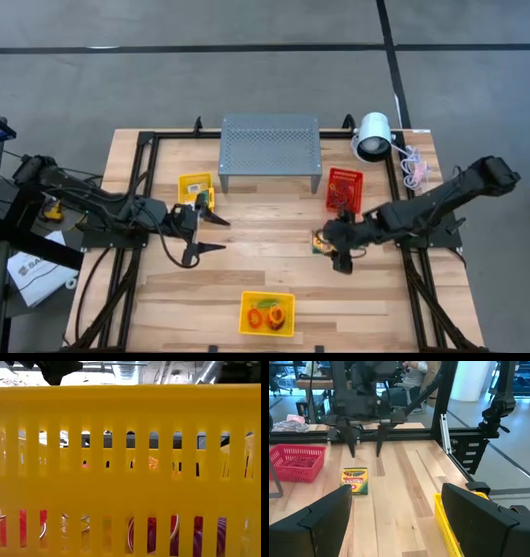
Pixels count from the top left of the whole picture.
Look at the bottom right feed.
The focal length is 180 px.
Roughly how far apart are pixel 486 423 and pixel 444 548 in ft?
1.96

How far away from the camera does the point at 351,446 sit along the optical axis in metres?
0.40

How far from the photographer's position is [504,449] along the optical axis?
103.78 inches

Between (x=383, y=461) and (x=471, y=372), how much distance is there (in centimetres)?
399.8

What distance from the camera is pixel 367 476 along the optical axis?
0.48 meters

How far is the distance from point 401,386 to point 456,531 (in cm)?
238.3

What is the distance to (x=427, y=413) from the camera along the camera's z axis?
266.9 cm

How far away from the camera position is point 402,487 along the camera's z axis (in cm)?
47.0

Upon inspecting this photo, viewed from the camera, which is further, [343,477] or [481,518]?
[343,477]

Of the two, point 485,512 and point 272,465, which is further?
point 272,465

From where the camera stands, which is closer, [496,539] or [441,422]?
[496,539]

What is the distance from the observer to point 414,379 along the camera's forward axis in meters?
2.19

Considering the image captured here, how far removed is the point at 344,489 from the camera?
92 mm

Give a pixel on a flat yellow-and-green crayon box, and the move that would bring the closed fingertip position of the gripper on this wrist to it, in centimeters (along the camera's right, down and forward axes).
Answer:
(355, 479), offset (-12.0, 3.5, 35.8)

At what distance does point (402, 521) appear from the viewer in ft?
1.24

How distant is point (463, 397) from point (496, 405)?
3.68m

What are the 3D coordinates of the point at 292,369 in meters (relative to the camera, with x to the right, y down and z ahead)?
(-2.002, -1.670, 3.113)

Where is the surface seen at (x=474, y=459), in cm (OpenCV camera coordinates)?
(32.8, 0.4, 81.0)
